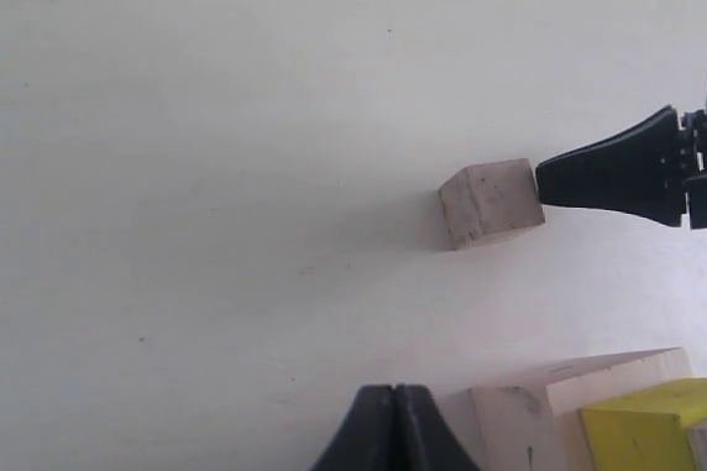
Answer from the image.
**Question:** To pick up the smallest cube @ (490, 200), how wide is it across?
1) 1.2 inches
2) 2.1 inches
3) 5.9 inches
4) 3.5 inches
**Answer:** 2

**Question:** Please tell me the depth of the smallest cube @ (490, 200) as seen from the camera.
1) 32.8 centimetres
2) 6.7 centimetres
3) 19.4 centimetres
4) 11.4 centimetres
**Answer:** 1

